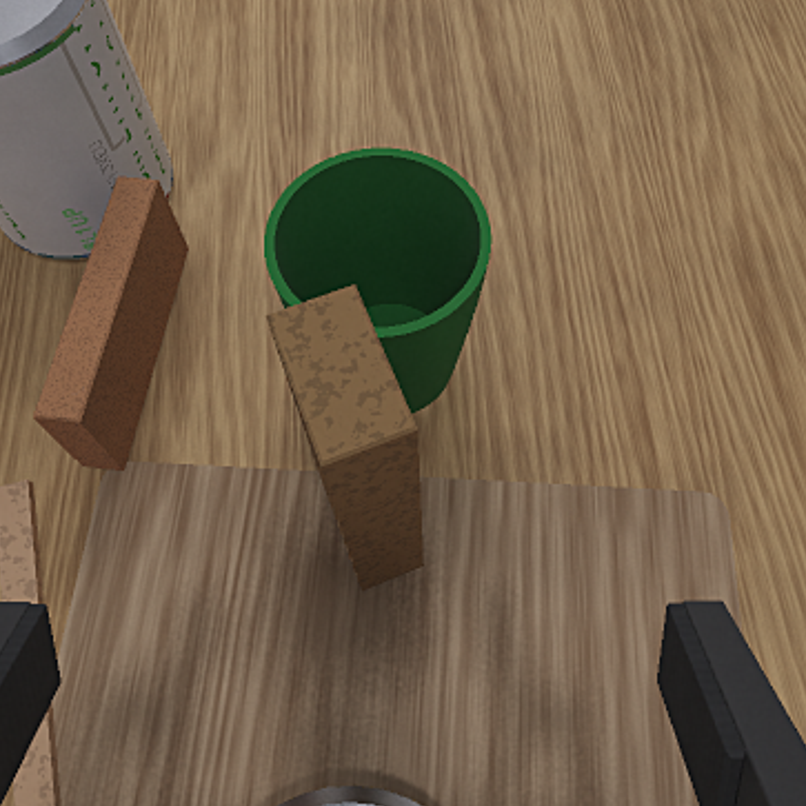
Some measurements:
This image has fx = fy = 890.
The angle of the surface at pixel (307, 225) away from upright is 5 deg.
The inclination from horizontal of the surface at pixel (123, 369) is 90 deg.
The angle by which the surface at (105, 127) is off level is 90 deg.
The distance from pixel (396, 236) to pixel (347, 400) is 0.129 m.
